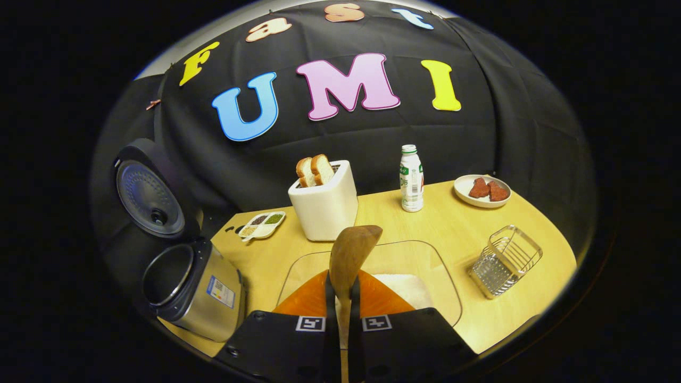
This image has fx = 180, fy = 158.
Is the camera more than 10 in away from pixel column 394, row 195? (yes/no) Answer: Yes.
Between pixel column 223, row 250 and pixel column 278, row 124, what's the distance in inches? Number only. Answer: 21.9
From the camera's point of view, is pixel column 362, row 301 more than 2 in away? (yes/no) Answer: Yes.
